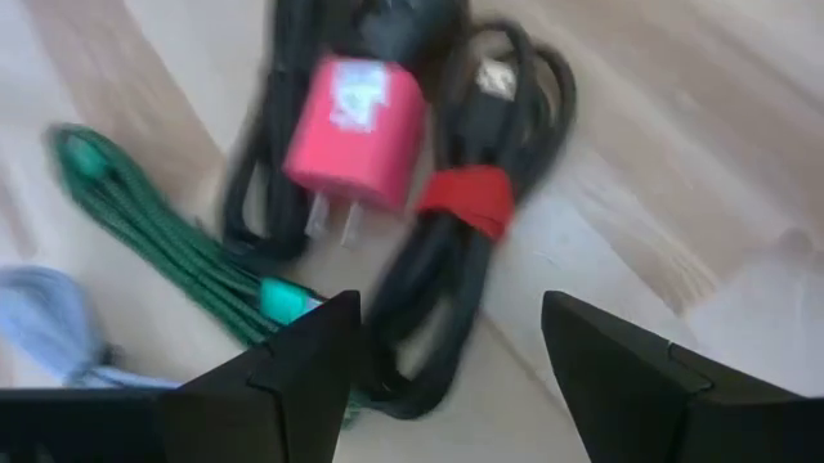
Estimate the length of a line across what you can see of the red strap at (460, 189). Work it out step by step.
Real size ≈ 2.5 cm
Endpoints: (431, 178), (513, 211)
Size in pixels = sqrt((513 - 431)^2 + (211 - 178)^2) = 88 px
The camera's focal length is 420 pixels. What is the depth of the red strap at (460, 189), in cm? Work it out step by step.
Distance = focal length * real size / size in pixels = 420 * 2.5 / 88 = 11.9 cm
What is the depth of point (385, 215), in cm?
15.1
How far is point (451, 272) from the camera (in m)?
0.121
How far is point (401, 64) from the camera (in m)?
0.128
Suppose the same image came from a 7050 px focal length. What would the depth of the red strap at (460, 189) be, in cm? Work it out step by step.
Distance = focal length * real size / size in pixels = 7050 * 2.5 / 88 = 200.3 cm
